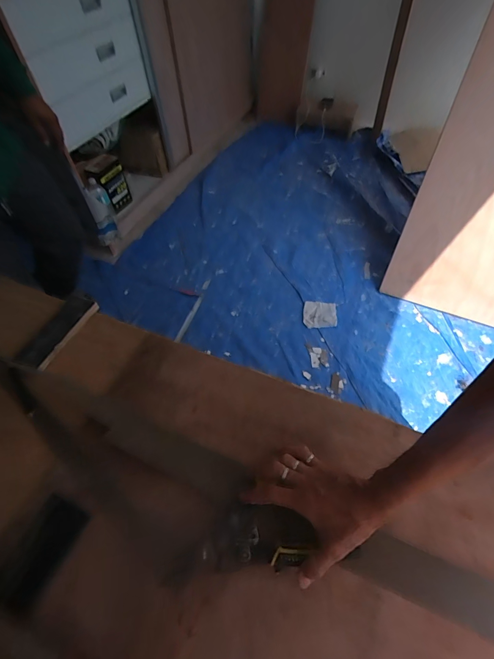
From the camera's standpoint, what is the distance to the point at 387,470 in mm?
382

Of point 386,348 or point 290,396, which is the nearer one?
point 290,396

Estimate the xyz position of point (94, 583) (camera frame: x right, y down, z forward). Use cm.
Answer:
(-18.2, 30.5, 39.3)

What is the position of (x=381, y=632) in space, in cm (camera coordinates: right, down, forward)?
(15.1, 34.0, 36.8)

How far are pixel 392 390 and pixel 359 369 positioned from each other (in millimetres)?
134

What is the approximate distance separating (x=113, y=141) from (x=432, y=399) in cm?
190.0

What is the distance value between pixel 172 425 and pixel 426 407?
3.266 feet

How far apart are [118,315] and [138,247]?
467 mm

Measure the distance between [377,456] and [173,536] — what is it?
0.30 m

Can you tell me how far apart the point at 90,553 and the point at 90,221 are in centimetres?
141.9

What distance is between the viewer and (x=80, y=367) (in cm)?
58.8

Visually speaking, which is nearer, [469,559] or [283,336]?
[469,559]

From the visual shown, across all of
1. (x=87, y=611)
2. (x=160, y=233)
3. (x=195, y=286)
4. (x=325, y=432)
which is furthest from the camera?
(x=160, y=233)

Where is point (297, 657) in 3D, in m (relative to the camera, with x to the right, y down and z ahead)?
(0.055, 0.356, 0.356)

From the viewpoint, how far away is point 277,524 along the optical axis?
16.18 inches

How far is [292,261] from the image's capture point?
162.9 centimetres

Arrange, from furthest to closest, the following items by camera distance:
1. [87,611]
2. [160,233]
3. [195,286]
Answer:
1. [160,233]
2. [195,286]
3. [87,611]

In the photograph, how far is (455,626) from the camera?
367 mm

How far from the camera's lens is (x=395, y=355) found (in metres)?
1.30

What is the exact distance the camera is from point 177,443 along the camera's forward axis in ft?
1.63

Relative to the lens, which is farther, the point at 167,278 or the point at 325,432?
the point at 167,278

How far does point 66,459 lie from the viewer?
0.50 metres

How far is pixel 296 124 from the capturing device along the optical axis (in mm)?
2409
